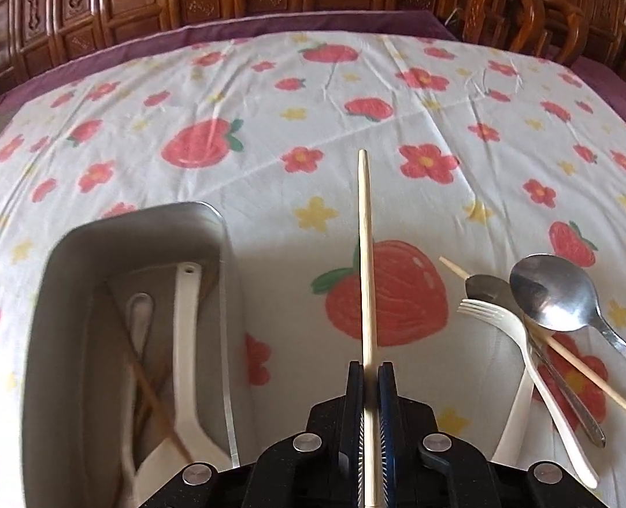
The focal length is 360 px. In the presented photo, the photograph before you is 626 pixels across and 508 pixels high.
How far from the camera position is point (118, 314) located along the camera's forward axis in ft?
0.694

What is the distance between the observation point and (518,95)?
0.396 m

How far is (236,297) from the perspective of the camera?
193mm

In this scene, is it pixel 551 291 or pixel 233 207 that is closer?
pixel 551 291

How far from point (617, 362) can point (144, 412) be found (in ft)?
1.033

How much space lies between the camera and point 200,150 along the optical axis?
12.30 inches

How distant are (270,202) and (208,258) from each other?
6.8 cm

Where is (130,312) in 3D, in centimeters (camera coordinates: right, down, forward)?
(-12.2, 3.5, 21.2)

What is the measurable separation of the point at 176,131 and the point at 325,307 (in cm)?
25.3

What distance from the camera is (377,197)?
0.880ft

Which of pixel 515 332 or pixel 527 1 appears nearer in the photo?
pixel 515 332

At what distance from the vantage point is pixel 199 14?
946 mm

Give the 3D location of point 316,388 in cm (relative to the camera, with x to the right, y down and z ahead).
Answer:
(0.0, 7.2, 18.4)

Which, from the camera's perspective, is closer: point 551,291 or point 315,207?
point 551,291

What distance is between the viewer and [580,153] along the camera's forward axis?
1.057 feet

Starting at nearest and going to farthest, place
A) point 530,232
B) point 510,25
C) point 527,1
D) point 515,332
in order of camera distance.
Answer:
1. point 515,332
2. point 530,232
3. point 527,1
4. point 510,25

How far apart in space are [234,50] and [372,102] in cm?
25.8

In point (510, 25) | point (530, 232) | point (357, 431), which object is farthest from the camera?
point (510, 25)

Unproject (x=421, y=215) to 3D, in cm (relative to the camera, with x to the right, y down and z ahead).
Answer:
(8.0, -3.0, 25.7)

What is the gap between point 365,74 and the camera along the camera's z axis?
401 mm

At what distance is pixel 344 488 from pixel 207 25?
118.7 cm

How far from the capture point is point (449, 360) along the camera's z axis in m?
0.189

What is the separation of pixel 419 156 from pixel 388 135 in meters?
0.040
